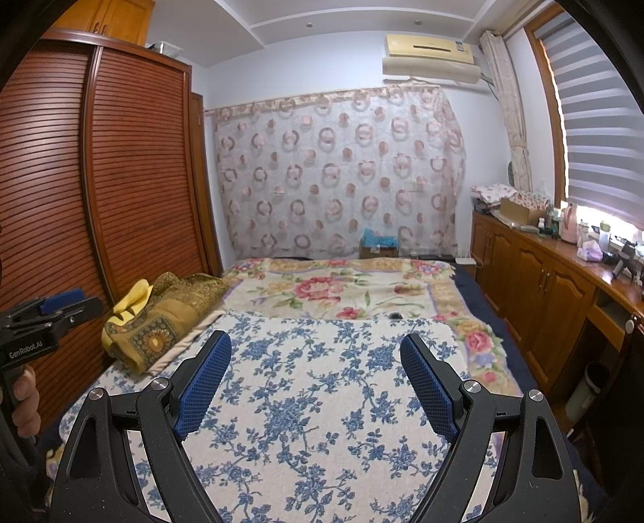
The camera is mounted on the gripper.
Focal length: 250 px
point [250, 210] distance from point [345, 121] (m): 1.19
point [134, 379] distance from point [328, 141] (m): 2.08
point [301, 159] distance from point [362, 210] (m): 0.70
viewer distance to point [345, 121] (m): 1.83
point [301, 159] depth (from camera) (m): 2.01
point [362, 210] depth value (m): 2.09
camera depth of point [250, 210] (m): 2.25
